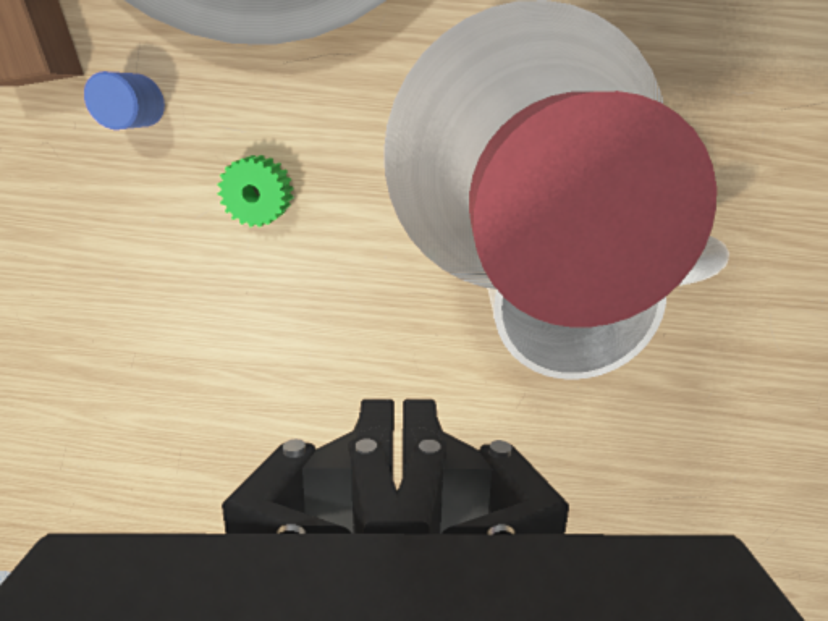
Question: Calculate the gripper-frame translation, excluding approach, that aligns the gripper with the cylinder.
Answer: Left 12.4 cm, up 8.2 cm

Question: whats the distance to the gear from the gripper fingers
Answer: 17.7 cm

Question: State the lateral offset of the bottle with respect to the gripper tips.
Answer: Right 2.1 cm

